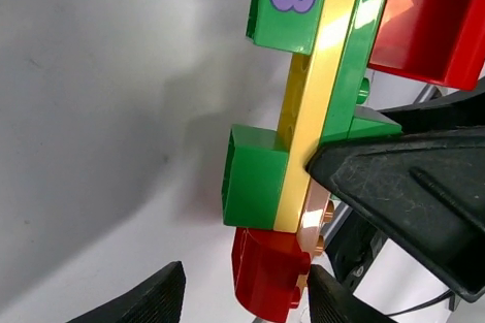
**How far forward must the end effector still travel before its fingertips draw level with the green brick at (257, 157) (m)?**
~0.02 m

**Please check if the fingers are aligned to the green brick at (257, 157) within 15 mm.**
Nope

